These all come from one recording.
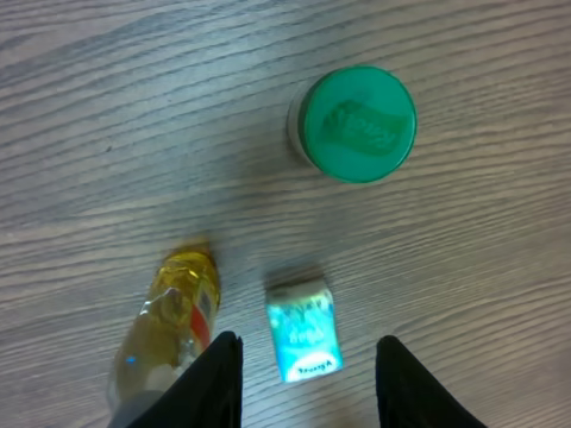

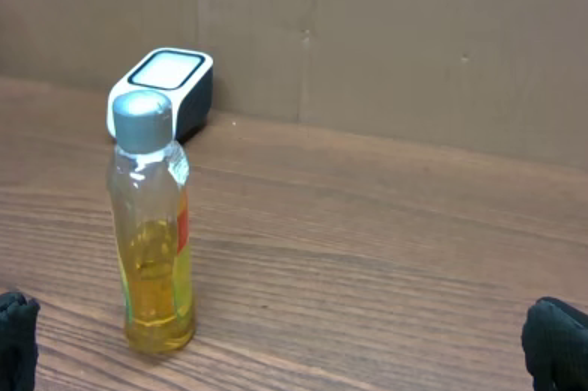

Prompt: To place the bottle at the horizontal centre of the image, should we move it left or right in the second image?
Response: right

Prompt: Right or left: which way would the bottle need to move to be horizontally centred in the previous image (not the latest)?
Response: right

